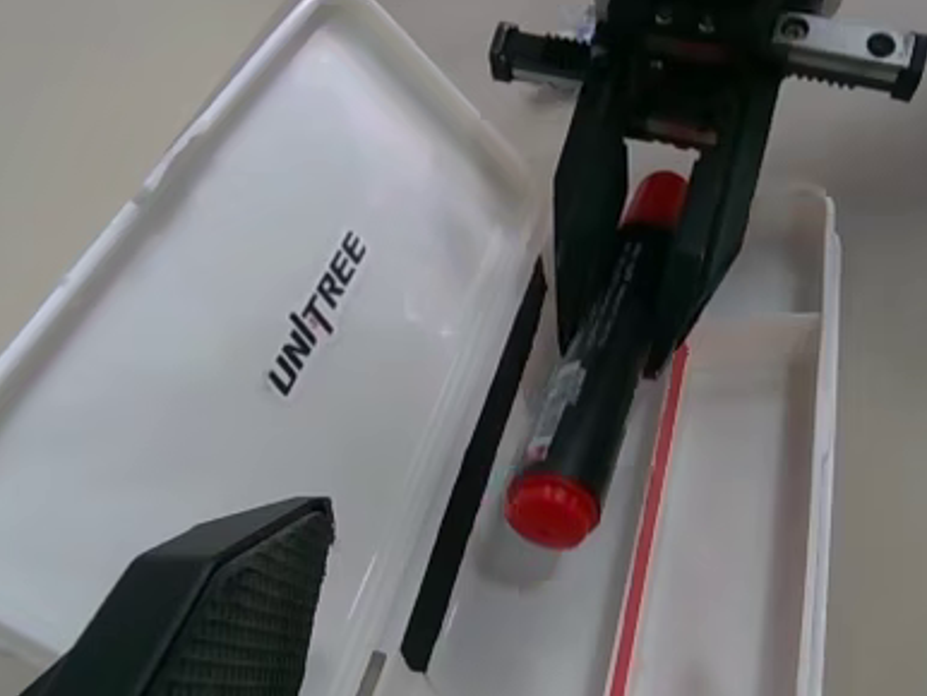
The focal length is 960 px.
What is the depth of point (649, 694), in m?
0.196
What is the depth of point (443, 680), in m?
0.206
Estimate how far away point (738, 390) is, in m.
0.242
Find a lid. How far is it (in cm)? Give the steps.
Location: (284, 327)
Endpoints: (87, 252), (430, 534)
Size in pixels = sqrt((430 - 87)**2 + (534 - 252)**2) = 444 px
Physical size ~ 9.4 cm
Distance = focal length * physical size / size in pixels = 960 * 9.4 / 444 = 20.3 cm
